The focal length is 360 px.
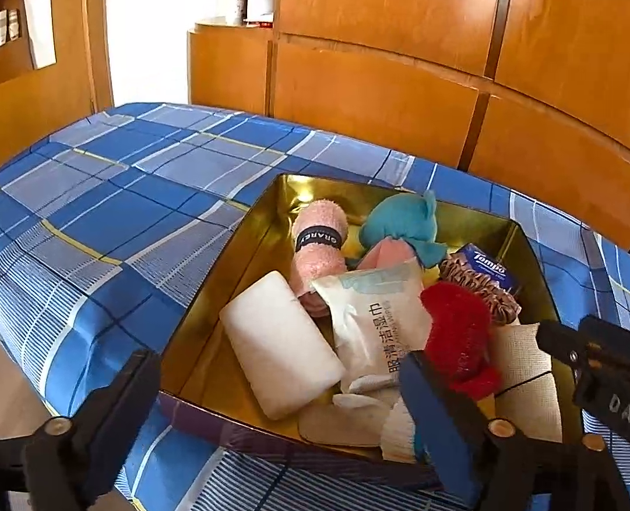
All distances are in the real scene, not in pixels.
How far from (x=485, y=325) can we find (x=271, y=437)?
13.9 centimetres

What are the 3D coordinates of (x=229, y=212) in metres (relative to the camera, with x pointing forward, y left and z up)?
(0.388, 0.094, 0.048)

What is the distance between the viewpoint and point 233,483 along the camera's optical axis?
0.178 meters

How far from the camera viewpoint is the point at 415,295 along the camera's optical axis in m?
0.237

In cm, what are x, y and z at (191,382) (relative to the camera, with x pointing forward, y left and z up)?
(22.7, 8.4, -8.8)

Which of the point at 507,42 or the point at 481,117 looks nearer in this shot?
the point at 507,42

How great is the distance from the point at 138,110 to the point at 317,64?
382 millimetres

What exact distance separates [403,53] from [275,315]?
0.477 meters

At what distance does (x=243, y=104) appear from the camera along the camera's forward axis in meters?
0.684

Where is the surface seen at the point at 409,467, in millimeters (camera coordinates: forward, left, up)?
(151, -49, -104)

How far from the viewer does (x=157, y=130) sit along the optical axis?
1.843 feet

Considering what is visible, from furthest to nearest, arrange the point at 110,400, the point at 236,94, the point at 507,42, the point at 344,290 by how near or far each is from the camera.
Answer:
the point at 236,94, the point at 507,42, the point at 344,290, the point at 110,400

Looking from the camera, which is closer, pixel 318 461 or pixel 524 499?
pixel 524 499

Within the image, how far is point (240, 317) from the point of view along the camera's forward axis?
24.7cm

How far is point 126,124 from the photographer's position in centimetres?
58.1

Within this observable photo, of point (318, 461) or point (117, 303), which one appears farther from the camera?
point (117, 303)

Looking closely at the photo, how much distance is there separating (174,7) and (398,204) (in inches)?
54.71

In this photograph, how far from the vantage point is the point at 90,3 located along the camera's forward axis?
3.675 feet

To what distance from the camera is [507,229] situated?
35.6 cm

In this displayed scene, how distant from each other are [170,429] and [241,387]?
0.189ft

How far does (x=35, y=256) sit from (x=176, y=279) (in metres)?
0.168

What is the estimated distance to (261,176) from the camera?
46.2 cm

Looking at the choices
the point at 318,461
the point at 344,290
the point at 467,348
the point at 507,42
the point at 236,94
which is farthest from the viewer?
the point at 236,94
